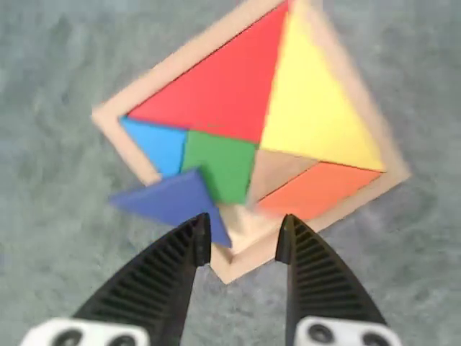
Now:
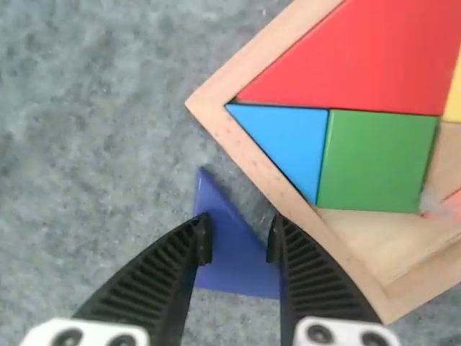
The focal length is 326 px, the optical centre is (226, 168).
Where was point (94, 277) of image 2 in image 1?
[57, 198]
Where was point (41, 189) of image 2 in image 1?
[17, 129]
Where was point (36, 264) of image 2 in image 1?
[13, 188]
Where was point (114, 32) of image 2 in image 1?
[69, 14]
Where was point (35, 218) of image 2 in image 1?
[12, 151]
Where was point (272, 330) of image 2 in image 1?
hidden
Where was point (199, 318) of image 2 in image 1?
[138, 231]
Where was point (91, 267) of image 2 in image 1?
[54, 190]
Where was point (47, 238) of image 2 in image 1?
[21, 167]
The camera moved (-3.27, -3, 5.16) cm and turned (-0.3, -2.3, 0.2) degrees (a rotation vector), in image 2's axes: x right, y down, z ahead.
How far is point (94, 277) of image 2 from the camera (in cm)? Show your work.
Match in image 1: (57, 198)
Lens distortion: small
Without the rotation = (57, 198) rotated by (0.3, 2.3, -0.2) degrees = (73, 196)
Disparity in y = 196 - 277 = -81 px
Pixels from centre = 196 - 168 = 28 px
Depth = (focal length · move down - pixels from centre · move ahead) / disparity = (326 · (-3) - 28 · 5.16) / (-81) = (-978 - 144.48) / (-81) = -1122.48 / (-81) = 13.9 cm
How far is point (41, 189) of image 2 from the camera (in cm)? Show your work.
Match in image 1: (17, 129)
Lens distortion: small
Without the rotation = (17, 129) rotated by (0.3, 2.3, -0.2) degrees = (35, 129)
Disparity in y = 129 - 189 = -60 px
Pixels from centre = 129 - 168 = -39 px
Depth = (focal length · move down - pixels from centre · move ahead) / disparity = (326 · (-3) - (-39) · 5.16) / (-60) = (-978 - (-201.24)) / (-60) = -776.76 / (-60) = 12.9 cm
